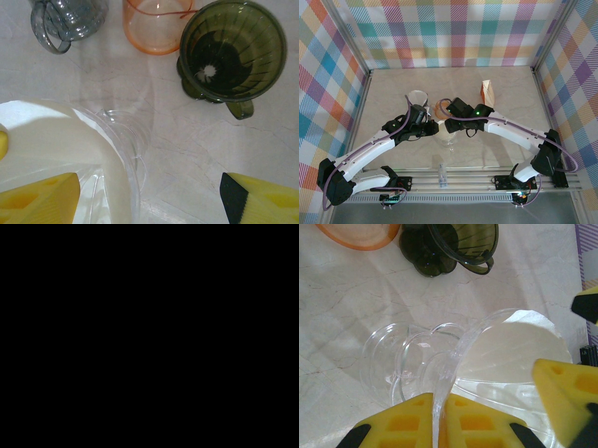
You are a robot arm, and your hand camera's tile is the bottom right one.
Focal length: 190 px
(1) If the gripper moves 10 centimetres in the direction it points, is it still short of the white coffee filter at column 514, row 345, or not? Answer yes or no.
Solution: No.
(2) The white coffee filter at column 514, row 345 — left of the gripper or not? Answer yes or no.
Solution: No.
